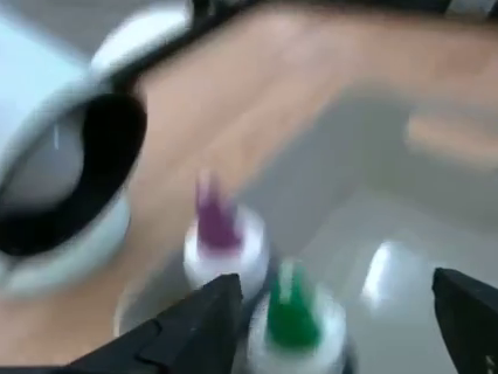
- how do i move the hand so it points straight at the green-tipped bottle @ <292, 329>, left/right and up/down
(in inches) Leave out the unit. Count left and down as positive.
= [0.5, 0.1]
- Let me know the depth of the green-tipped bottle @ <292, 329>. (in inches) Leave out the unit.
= 3.7
